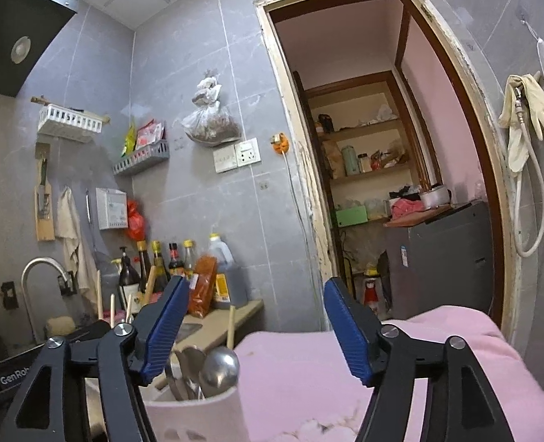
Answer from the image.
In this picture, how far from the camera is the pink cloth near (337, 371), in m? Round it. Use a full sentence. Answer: The camera is separated from the pink cloth near (337, 371) by 0.32 meters.
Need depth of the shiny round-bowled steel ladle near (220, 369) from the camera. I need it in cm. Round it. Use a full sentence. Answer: The depth of the shiny round-bowled steel ladle near (220, 369) is 17 centimeters.
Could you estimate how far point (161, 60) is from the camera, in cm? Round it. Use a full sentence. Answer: Point (161, 60) appears at a camera distance of 96 centimeters.
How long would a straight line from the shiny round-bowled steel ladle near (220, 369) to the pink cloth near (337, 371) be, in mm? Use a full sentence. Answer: The real-world distance between the shiny round-bowled steel ladle near (220, 369) and the pink cloth near (337, 371) is approximately 235 millimeters.
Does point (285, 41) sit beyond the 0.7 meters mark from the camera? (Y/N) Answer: Y
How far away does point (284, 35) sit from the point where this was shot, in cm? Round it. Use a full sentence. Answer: Looking through the camera, point (284, 35) is about 155 centimeters away.
